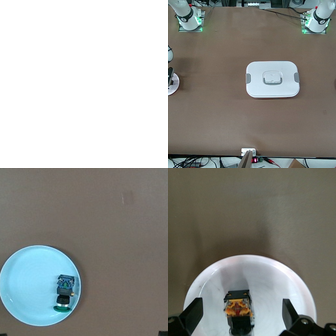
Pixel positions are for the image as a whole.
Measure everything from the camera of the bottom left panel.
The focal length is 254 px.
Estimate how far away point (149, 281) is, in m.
0.579
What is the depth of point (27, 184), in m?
0.565
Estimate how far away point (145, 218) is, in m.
0.568
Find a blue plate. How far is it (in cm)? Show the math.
Position in the image: (23, 284)
Edge pixels: (10, 256), (68, 314)
Apparent span = sqrt((68 - 10)^2 + (314 - 256)^2) = 82 px
Real span ≈ 18.5 cm
Depth = focal length * real span / apparent span = 254 * 18.5 / 82 = 57.3 cm
